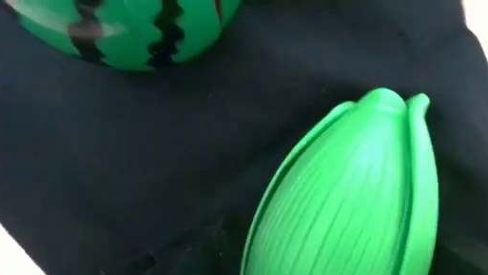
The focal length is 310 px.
The hand-frame displacement from the fingertips to the dark striped watermelon located at (129,34) is 5 centimeters left, 6 centimeters up and 2 centimeters back.
The separation between the fingertips and the green pod located at (341,245) measures 3 centimeters.
